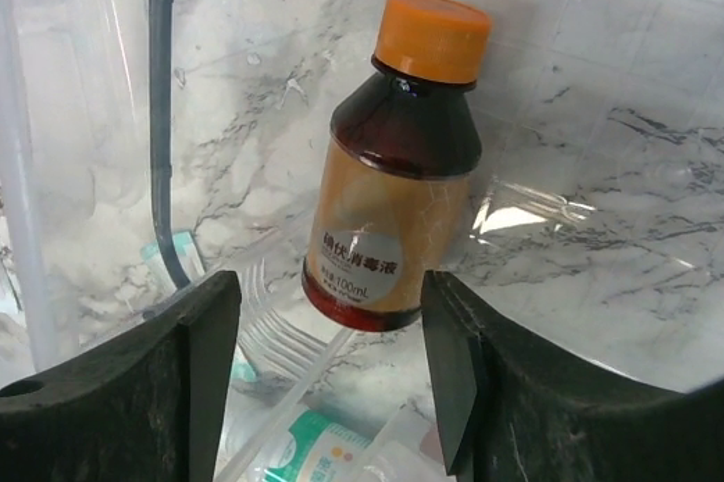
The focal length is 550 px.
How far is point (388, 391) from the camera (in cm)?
24.5
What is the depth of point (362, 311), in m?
0.173
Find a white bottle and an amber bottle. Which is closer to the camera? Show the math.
White bottle: pixel (299, 466), depth ≈ 23.7 cm
Amber bottle: pixel (403, 150), depth ≈ 14.6 cm
Compare the depths: 14.6 < 23.7
Closer: amber bottle
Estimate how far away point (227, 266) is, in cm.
26.4
